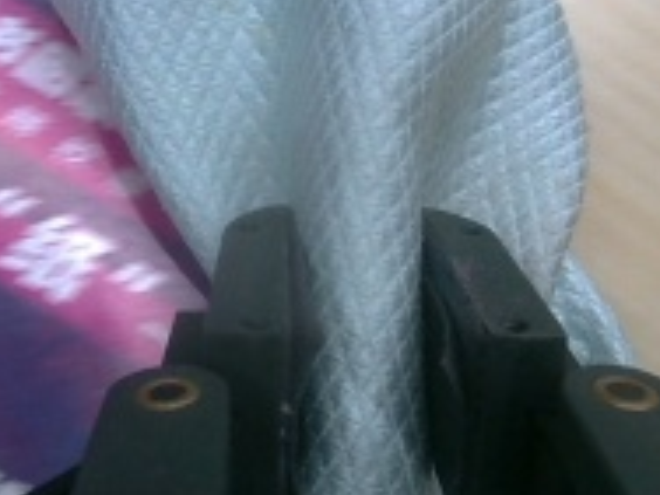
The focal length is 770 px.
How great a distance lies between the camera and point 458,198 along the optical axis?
0.345 ft

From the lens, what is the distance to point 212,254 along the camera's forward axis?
0.331 ft

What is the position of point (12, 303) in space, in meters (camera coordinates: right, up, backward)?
(-0.047, -0.008, -0.109)

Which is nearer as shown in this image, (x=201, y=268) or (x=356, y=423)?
(x=356, y=423)

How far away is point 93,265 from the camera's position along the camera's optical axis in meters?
0.114

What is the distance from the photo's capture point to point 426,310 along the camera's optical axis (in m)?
0.088

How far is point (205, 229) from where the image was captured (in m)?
0.097

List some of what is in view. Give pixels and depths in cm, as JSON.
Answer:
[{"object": "white quilted cloth", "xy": [363, 64], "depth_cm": 8.8}]

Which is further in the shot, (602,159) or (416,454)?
(602,159)

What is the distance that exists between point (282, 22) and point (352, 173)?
2.4cm

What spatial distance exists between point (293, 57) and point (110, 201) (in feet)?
0.131

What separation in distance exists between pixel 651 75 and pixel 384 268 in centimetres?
10.2

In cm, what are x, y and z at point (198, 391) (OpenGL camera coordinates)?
(-1.2, -1.3, -6.7)

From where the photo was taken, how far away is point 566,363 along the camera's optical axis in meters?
0.073

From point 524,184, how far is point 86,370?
0.068m

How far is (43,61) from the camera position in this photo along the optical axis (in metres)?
0.123

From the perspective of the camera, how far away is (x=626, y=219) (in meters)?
0.146

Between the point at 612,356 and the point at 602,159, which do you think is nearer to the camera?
the point at 612,356
